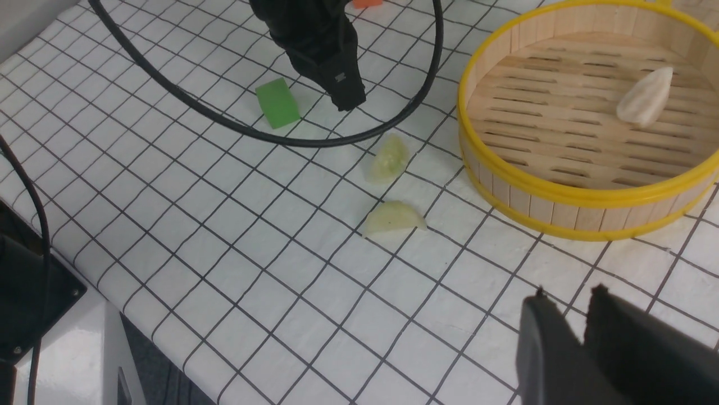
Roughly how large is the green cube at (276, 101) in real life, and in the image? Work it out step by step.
Physical size ≈ 5.0 cm
Endpoints: (268, 82), (286, 124)
Size in the image = √((286 - 268)² + (124 - 82)²) = 46 px
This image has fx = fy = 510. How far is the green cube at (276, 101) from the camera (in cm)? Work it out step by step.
Distance from the camera = focal length · physical size / size in the image = 510 · 5.0 / 46 = 55.4 cm
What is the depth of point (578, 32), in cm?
50.8
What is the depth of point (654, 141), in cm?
42.5
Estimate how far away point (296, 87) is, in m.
0.611
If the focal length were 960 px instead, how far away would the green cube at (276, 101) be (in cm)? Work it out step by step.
Distance from the camera = focal length · physical size / size in the image = 960 · 5.0 / 46 = 104.3 cm
